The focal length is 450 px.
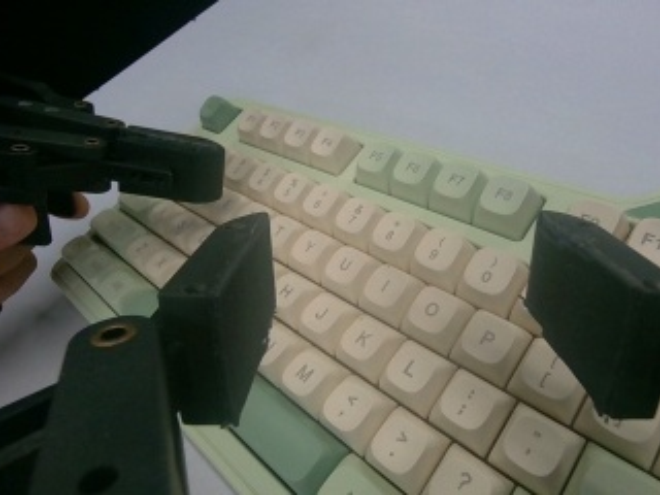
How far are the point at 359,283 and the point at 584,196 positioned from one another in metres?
0.080

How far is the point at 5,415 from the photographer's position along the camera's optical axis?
2.78 inches

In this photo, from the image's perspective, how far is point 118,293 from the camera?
20.2 centimetres

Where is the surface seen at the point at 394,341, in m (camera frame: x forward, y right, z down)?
(0.138, 0.020, 0.029)

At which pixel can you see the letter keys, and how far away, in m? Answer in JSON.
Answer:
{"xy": [399, 300], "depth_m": 0.144}

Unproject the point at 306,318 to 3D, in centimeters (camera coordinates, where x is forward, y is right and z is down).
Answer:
(15.4, -0.8, 2.4)

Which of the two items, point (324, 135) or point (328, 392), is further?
point (324, 135)

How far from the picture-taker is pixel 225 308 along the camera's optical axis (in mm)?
75

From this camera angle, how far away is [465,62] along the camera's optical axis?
26.6 centimetres

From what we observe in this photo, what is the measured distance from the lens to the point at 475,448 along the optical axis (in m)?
0.112

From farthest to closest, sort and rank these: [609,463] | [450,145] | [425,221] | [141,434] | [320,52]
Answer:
[320,52], [450,145], [425,221], [609,463], [141,434]

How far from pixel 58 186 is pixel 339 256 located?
104mm

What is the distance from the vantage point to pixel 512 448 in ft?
0.349

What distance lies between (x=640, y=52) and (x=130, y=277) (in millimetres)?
274

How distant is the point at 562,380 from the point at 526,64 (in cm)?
19.9

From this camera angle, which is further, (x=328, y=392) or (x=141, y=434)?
(x=328, y=392)

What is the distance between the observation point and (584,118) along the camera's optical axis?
20.5 cm

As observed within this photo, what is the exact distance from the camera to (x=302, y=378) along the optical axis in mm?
141
